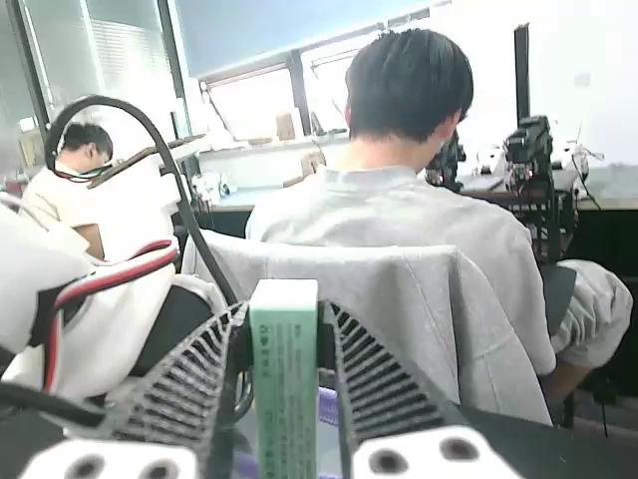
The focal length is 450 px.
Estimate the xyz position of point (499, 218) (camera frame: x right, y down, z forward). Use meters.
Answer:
(0.266, -0.025, 0.645)

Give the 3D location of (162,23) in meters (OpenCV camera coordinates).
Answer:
(-1.018, -1.436, 3.067)

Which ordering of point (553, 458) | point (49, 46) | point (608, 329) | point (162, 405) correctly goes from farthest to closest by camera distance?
1. point (49, 46)
2. point (608, 329)
3. point (553, 458)
4. point (162, 405)

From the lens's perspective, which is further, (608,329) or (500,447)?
(608,329)

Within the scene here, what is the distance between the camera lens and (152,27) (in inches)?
120.08

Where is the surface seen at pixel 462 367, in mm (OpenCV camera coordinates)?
(178, 158, 542)

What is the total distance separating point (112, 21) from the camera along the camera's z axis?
2893 mm

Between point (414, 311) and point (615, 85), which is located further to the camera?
point (615, 85)

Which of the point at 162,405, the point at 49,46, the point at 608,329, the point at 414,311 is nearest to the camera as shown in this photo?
the point at 162,405

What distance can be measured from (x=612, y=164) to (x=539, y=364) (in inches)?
55.32

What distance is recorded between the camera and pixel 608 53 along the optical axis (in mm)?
1649

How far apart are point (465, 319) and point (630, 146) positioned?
1531 mm

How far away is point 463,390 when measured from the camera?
21.28 inches

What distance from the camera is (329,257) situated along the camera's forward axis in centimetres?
61.3

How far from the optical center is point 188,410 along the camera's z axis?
0.09 meters

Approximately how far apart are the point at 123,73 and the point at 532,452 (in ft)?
10.48

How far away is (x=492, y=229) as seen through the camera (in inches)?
24.86

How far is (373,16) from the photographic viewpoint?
7.729 feet

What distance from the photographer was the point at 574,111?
1735 mm

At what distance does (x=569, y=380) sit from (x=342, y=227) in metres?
0.71

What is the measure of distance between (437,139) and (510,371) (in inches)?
14.69

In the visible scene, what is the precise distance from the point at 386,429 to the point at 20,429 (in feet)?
2.04

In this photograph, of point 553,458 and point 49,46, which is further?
point 49,46
